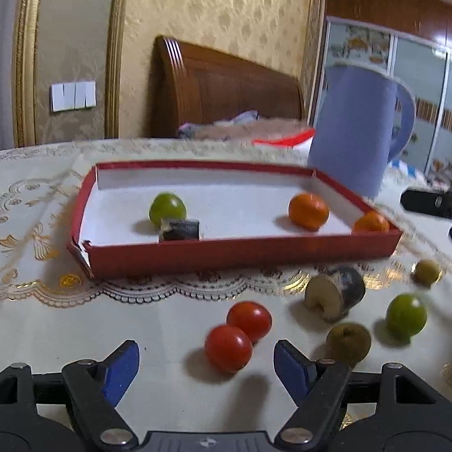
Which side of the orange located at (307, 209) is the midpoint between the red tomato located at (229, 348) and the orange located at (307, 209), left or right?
left

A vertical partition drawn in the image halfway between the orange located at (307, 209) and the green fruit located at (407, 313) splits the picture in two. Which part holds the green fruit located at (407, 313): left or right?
right

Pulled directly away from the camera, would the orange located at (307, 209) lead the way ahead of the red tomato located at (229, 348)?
yes

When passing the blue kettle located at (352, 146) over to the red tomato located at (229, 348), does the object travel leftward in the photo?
yes

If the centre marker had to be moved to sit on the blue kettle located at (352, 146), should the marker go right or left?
right

